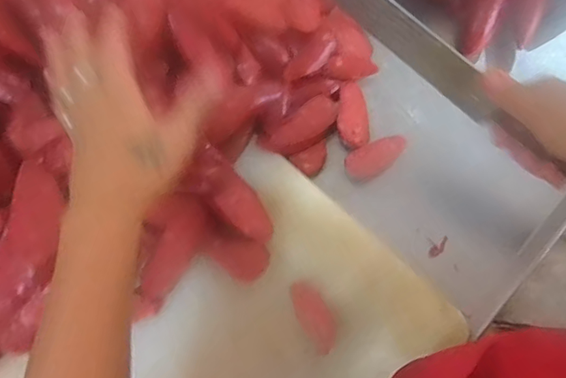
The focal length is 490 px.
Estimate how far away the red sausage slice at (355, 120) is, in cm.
51.5
